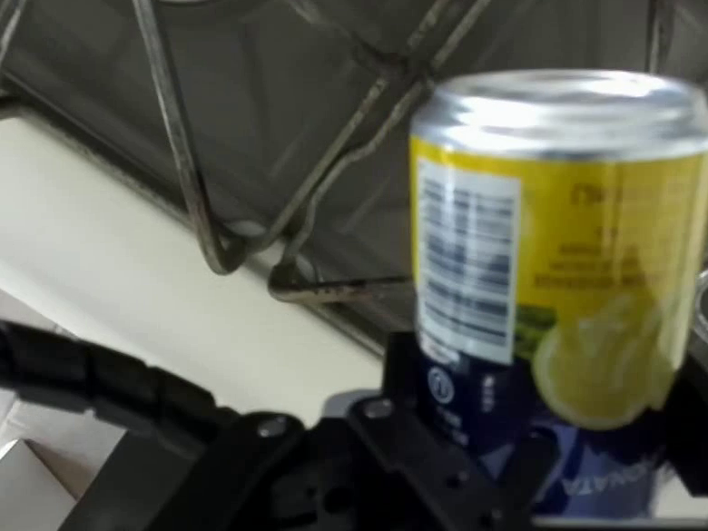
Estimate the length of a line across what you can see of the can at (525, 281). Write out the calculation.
Physical size ~ 5.3 cm
Edge pixels: (413, 261), (691, 312)
Apparent size = sqrt((691 - 413)**2 + (312 - 261)**2) = 283 px
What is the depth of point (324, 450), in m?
0.118
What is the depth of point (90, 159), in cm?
27.0
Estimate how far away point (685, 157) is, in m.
0.106
